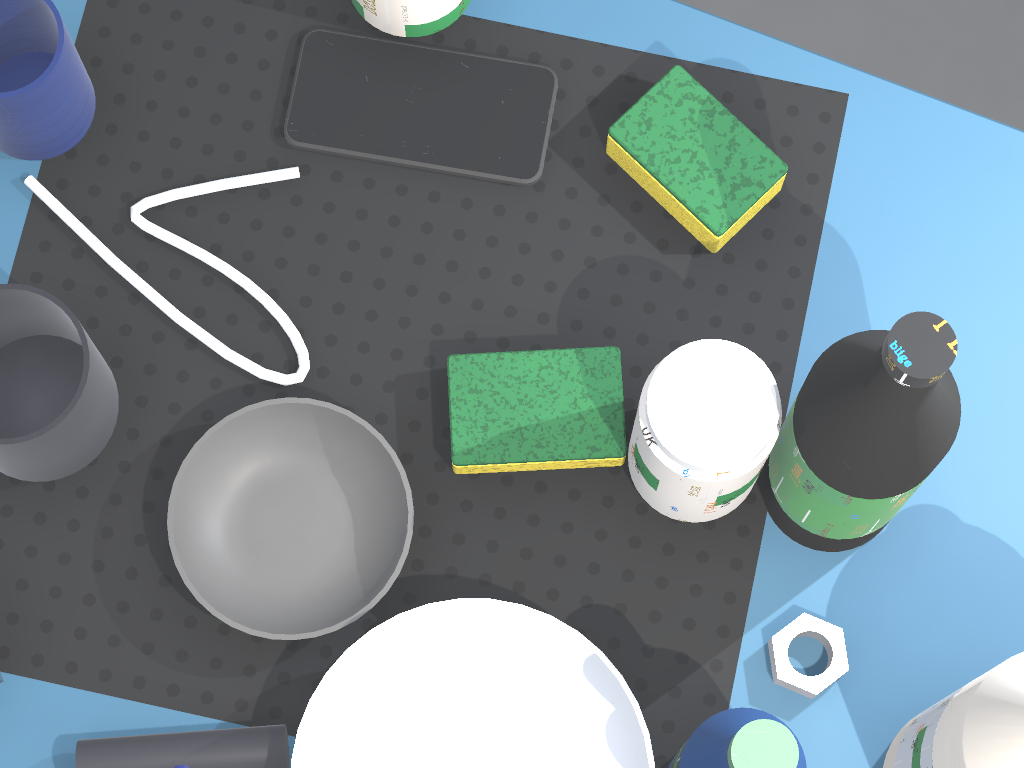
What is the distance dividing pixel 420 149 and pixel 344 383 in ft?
0.464

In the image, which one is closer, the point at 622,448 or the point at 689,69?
the point at 622,448

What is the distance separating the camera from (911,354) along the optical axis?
3.339 ft

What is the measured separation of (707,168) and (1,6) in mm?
398

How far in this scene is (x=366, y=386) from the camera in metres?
1.324

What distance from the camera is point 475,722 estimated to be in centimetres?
127.5

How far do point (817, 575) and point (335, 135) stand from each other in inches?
14.46

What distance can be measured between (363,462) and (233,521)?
78 millimetres

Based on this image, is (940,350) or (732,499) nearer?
(940,350)

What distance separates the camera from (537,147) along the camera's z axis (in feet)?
4.425

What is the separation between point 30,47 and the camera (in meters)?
1.360

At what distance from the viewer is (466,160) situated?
53.03 inches

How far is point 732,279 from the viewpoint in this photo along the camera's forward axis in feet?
4.393

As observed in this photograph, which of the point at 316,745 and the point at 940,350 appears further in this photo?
the point at 316,745

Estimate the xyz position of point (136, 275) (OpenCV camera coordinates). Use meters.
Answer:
(-0.211, -0.061, 1.333)

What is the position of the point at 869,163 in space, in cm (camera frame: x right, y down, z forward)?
(20.4, -12.6, 135.6)

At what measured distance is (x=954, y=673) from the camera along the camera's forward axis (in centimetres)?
128.6
